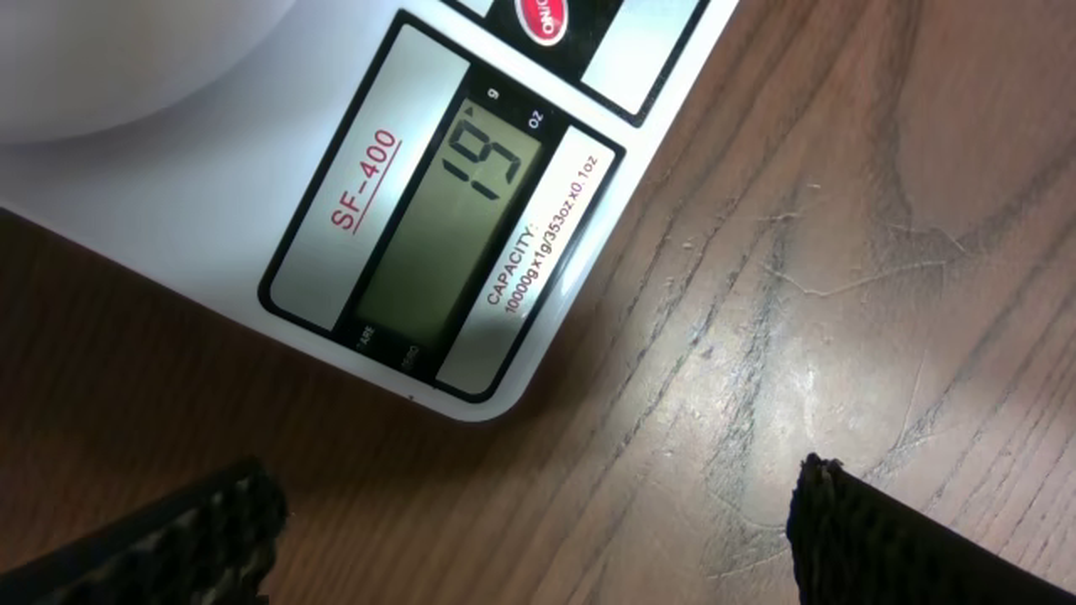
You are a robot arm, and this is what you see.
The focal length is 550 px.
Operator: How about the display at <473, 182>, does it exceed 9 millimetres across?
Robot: Yes.
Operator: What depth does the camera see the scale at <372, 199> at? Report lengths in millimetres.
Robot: Estimated at 116 millimetres.
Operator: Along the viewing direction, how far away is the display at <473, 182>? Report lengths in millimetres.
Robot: Estimated at 120 millimetres.
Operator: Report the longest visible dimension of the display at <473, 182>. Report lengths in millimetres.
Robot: I'd put the display at <473, 182> at 53 millimetres.
